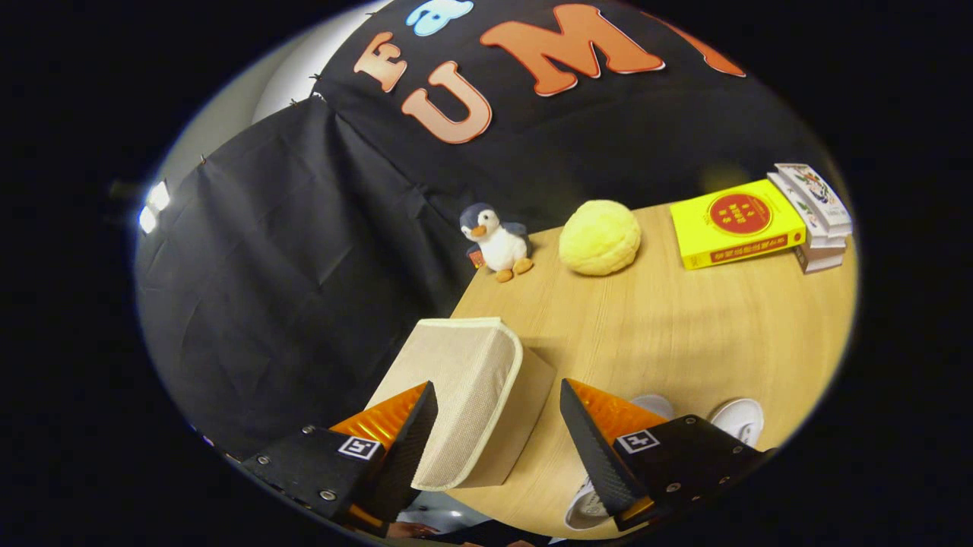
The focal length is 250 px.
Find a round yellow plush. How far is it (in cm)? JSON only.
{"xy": [600, 237], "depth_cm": 41.5}
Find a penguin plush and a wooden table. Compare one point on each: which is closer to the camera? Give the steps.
Penguin plush: pixel (498, 241), depth ≈ 63.0 cm
Wooden table: pixel (684, 342), depth ≈ 27.4 cm
Comparison: 27.4 < 63.0
Closer: wooden table
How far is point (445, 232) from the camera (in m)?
1.040
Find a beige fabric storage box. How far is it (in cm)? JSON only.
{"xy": [464, 395], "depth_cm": 23.5}
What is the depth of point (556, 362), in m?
0.393
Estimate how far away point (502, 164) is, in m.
0.715
